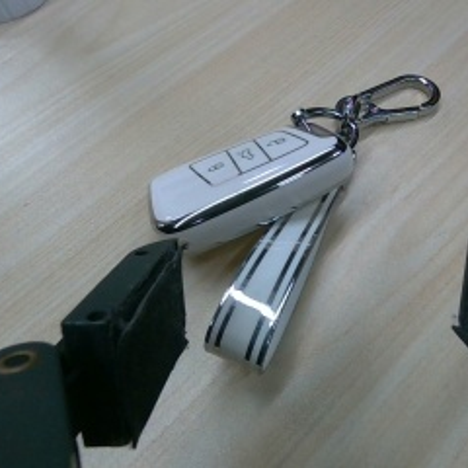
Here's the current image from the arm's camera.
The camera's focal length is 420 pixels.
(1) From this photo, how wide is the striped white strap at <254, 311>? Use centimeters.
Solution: 1.7
